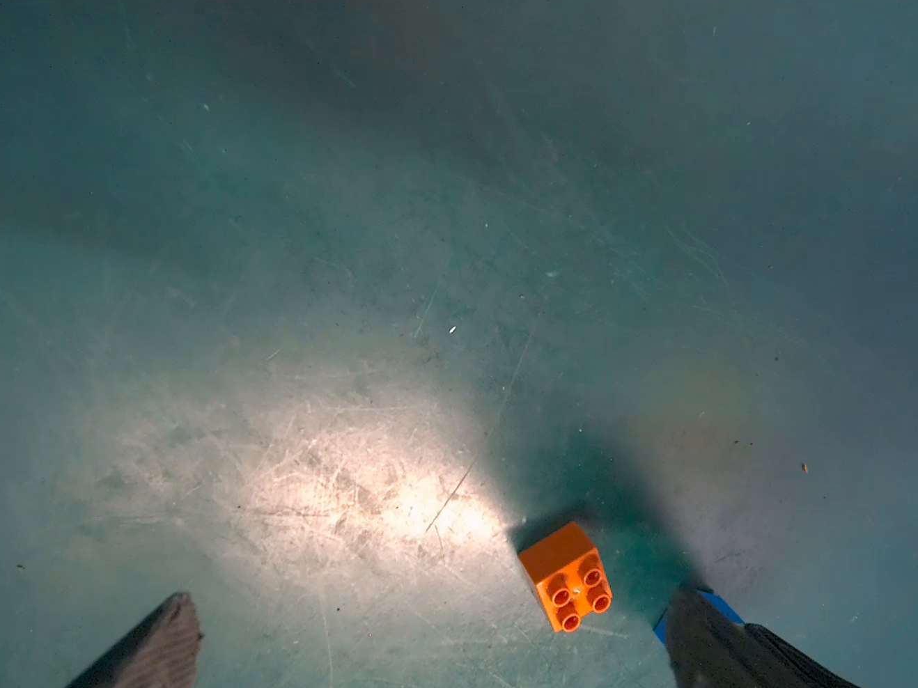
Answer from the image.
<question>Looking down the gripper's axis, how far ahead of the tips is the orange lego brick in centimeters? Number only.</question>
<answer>7.7</answer>
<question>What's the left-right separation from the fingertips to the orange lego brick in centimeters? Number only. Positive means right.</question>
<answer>5.7</answer>
